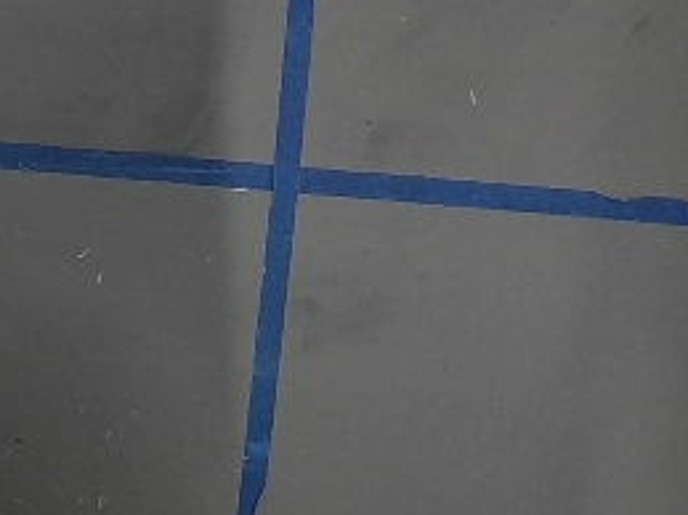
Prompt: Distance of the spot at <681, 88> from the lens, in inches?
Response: ~19.0 in

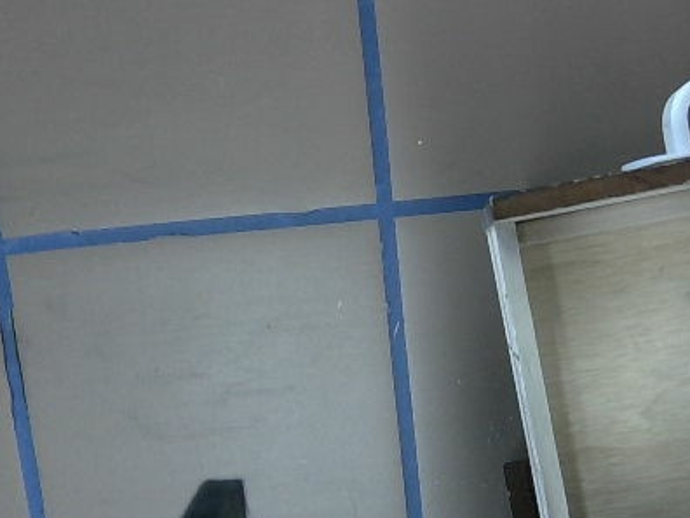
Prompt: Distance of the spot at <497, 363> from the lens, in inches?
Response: ~19.3 in

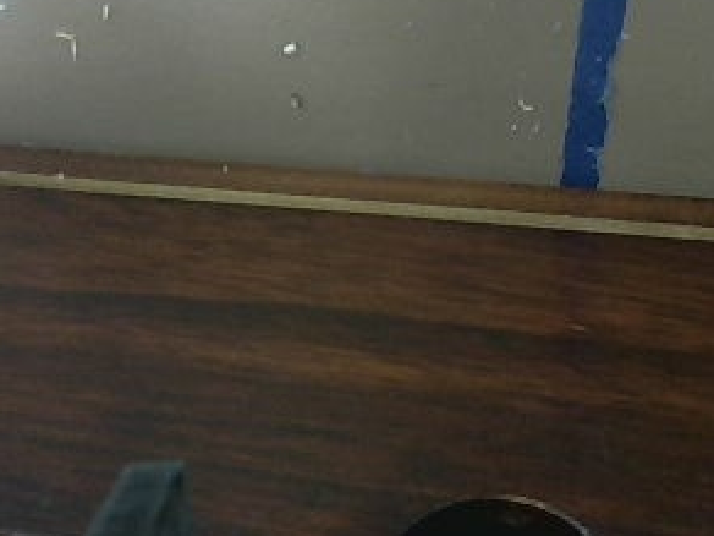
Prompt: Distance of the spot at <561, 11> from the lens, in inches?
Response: ~9.8 in

